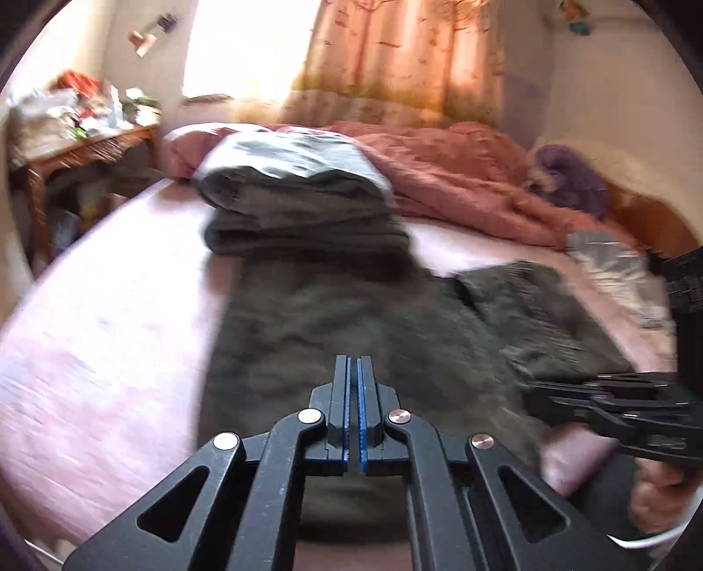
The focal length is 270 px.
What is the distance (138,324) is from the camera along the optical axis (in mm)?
206

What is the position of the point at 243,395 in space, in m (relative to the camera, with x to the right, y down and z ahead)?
(-0.069, 0.066, 0.157)

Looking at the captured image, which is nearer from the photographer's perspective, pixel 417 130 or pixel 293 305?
pixel 293 305

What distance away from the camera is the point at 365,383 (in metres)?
0.097

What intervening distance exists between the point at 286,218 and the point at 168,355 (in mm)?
199

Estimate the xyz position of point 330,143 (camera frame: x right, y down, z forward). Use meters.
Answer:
(-0.034, -0.262, 0.423)

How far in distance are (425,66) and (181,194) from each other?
1.266 metres

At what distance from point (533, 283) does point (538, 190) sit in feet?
2.572

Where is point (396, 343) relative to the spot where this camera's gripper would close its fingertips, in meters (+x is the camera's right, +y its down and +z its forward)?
(0.039, 0.007, 0.089)

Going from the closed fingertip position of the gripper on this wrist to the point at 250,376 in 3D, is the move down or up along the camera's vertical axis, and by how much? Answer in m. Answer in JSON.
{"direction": "down", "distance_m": 0.022}

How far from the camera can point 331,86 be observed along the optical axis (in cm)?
105.1

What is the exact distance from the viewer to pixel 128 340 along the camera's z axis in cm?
18.8

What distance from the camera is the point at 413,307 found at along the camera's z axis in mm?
263

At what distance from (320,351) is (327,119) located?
4.337ft

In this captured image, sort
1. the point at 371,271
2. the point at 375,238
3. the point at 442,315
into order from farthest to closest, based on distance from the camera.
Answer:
the point at 375,238, the point at 371,271, the point at 442,315

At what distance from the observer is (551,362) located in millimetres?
192

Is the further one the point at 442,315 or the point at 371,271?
the point at 371,271

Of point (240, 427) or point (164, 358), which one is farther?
point (164, 358)

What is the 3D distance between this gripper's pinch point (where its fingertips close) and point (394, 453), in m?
0.068

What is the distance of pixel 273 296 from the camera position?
245 millimetres

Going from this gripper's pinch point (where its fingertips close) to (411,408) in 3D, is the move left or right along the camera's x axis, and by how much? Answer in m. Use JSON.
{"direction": "right", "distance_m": 0.040}

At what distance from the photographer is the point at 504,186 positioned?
633mm

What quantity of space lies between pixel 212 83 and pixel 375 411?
1.551 metres

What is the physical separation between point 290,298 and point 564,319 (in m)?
0.313

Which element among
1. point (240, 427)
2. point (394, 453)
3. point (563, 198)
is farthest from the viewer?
point (563, 198)

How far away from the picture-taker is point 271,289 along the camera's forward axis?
0.251m

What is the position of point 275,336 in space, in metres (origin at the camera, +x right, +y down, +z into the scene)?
(-0.059, 0.034, 0.208)
